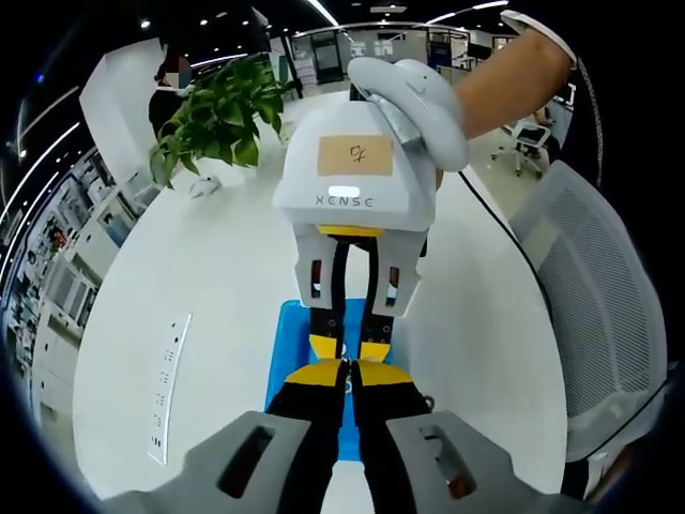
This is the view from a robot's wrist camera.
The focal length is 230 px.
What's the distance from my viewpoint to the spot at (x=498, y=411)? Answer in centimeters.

Approximately 17 centimeters.

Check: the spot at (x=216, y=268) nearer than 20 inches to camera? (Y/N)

Y.

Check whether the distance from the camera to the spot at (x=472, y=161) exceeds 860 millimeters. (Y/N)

Y.

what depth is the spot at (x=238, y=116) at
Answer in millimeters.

Estimated at 344 millimeters.

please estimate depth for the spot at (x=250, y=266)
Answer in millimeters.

Around 365 millimeters.

